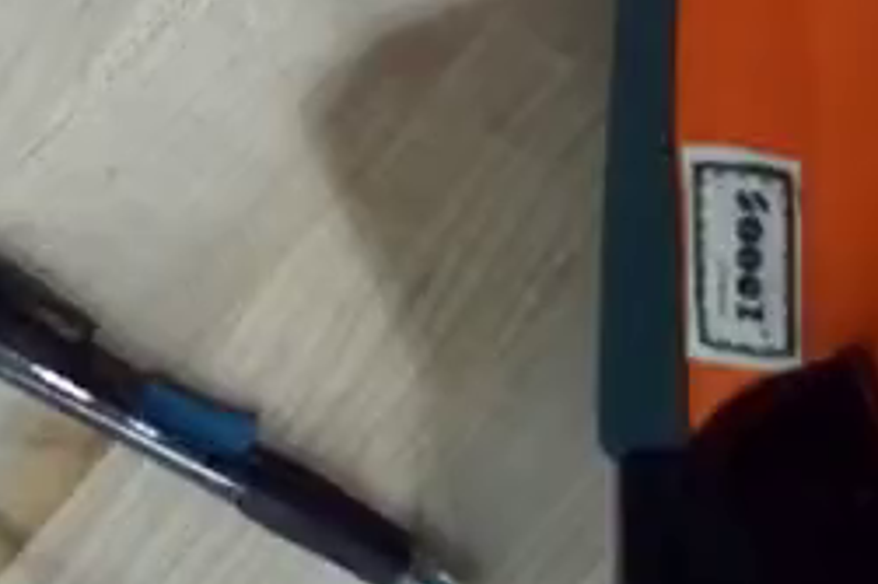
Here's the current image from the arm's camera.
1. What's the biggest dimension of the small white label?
Estimated 35 mm.
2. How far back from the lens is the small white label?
The camera is 208 mm from the small white label.
